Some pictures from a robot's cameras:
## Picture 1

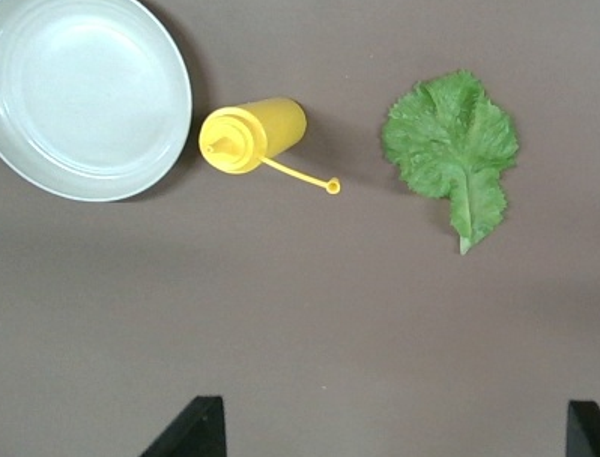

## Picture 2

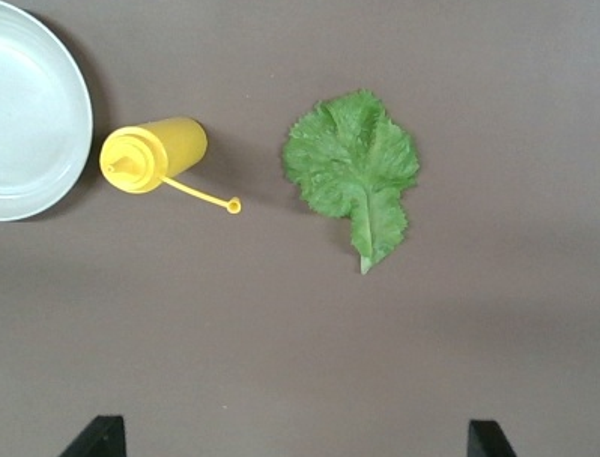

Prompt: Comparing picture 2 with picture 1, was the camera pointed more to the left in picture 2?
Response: no

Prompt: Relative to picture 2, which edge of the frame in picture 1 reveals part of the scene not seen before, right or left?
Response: left

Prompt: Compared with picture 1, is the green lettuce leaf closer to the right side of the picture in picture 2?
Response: no

